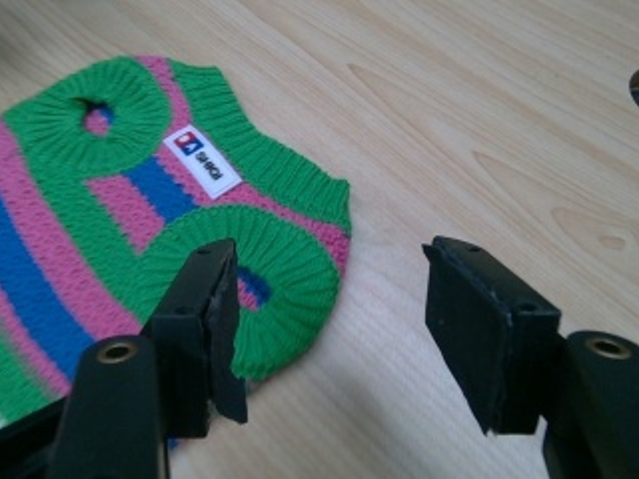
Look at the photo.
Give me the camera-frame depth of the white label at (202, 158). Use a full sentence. The depth at the white label at (202, 158) is 17.7cm.
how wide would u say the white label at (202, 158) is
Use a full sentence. The estimated width of the white label at (202, 158) is 1.3cm.
